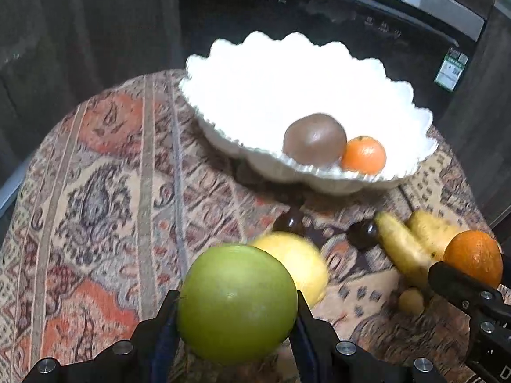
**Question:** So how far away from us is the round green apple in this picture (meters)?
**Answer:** 0.086

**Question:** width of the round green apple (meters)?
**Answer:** 0.043

